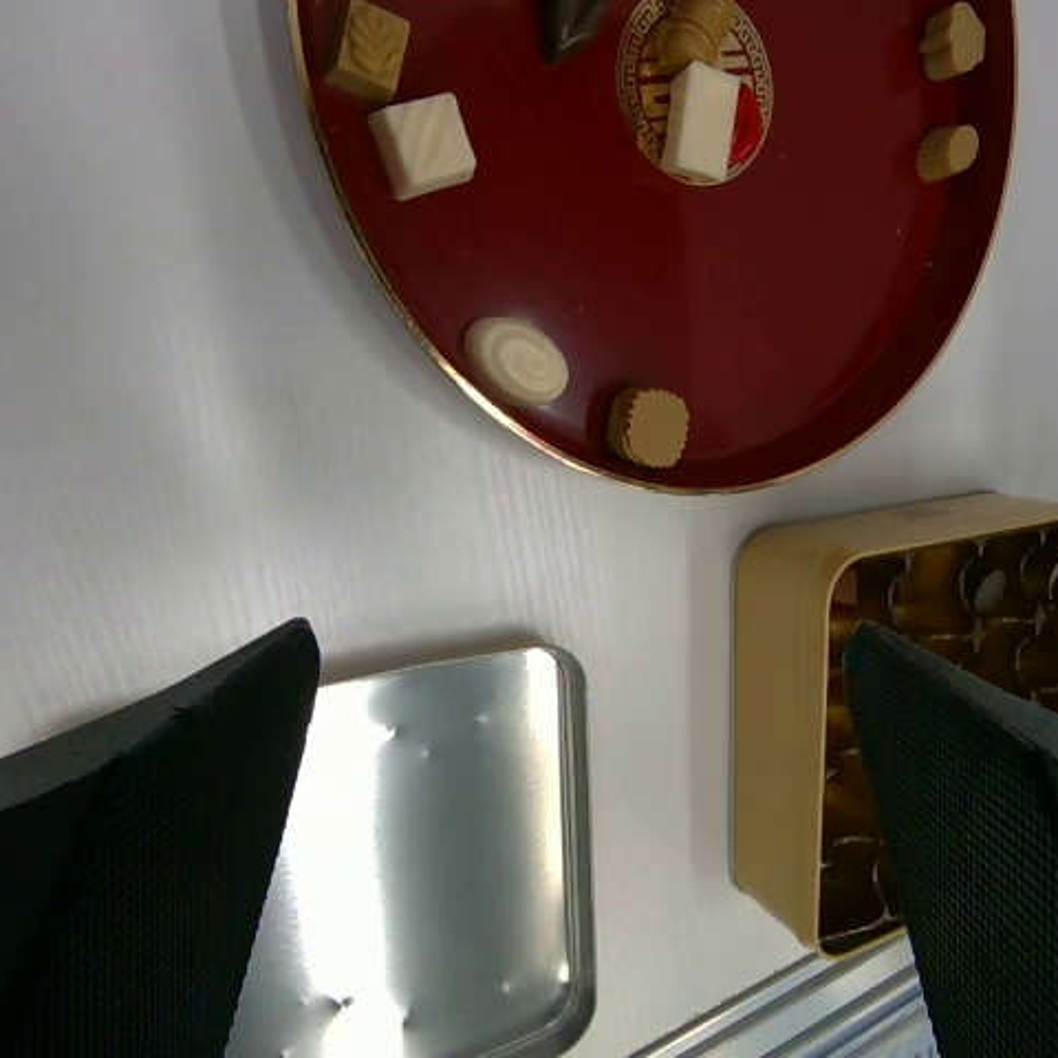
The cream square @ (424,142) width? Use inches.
1.0 inches
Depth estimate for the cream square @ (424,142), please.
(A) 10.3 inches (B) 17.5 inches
A
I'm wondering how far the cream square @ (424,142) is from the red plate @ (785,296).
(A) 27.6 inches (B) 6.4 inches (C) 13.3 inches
B
